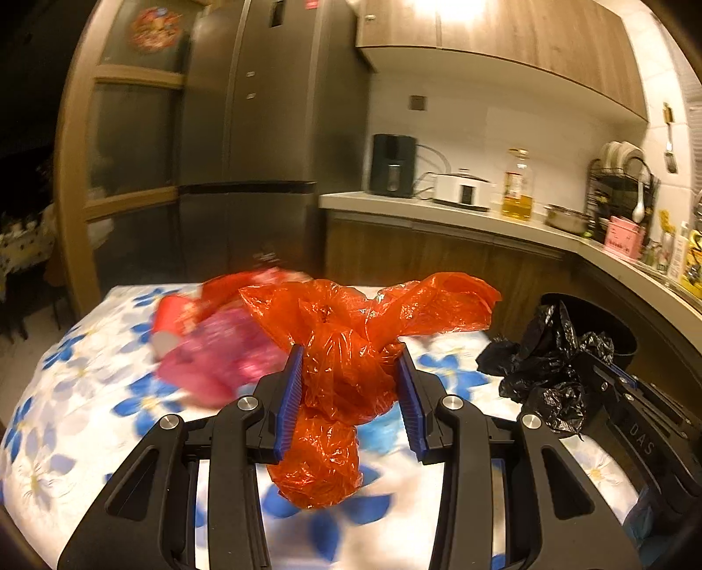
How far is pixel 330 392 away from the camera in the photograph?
4.26 inches

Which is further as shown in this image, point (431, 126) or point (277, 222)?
point (431, 126)

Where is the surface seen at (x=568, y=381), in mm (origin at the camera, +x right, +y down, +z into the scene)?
(140, 60, 123)

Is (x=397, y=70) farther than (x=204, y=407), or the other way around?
(x=397, y=70)

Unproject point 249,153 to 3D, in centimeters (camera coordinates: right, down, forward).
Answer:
(-36.4, -49.0, 86.1)

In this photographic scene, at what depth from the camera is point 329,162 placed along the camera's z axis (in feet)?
3.22

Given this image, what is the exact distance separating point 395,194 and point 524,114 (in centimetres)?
91.2

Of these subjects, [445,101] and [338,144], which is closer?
[338,144]

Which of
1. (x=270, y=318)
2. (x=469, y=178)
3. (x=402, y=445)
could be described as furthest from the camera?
(x=469, y=178)

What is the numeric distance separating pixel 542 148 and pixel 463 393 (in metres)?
1.48

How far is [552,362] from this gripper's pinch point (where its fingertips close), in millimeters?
136

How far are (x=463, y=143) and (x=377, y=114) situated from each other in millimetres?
496

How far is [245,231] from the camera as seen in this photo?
3.231ft

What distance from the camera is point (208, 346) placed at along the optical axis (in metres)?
0.21

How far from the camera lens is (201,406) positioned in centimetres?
22.9

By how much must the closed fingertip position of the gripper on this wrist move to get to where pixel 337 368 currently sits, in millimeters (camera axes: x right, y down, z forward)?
(-5, -1, -23)

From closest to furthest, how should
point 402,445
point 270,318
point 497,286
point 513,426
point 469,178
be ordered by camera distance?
point 513,426 < point 270,318 < point 402,445 < point 497,286 < point 469,178

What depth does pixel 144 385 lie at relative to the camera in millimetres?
230

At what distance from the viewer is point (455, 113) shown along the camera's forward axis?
1.15 m

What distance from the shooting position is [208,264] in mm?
1118

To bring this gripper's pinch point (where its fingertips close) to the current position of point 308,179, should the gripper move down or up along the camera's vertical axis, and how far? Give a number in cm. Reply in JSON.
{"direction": "up", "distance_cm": 39.8}

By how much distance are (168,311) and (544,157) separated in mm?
1674

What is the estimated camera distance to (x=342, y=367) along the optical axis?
0.351 ft

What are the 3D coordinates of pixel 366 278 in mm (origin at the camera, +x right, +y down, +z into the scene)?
(65, -33, 1044)

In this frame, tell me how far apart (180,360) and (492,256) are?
3.097 ft

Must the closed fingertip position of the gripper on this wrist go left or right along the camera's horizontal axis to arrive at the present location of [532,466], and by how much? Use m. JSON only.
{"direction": "right", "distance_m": 0.045}

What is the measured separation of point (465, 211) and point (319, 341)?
3.247 ft
